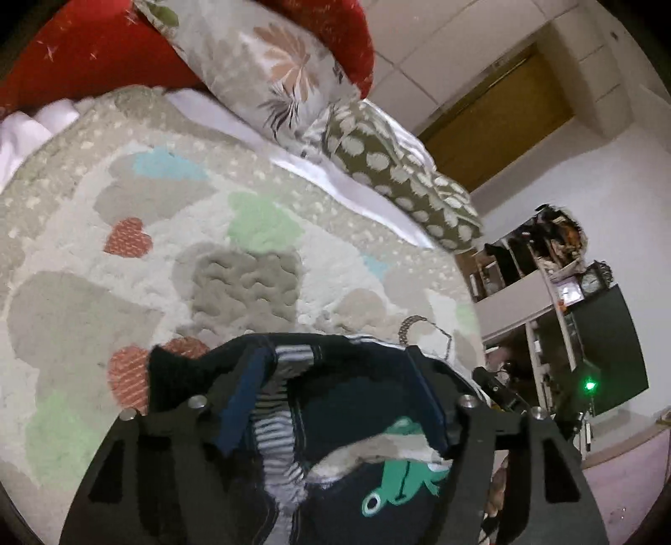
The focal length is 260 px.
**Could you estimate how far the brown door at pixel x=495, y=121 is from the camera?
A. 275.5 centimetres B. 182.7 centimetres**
B. 182.7 centimetres

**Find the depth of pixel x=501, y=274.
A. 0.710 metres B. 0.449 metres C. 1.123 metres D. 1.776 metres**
D. 1.776 metres

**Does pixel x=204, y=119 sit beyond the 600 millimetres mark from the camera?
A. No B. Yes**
A. No

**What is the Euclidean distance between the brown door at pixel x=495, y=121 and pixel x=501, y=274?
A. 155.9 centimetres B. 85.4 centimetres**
A. 155.9 centimetres

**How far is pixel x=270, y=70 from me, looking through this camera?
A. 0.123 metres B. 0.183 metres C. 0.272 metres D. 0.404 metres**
C. 0.272 metres

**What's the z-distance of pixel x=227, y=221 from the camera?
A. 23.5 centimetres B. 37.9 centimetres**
A. 23.5 centimetres

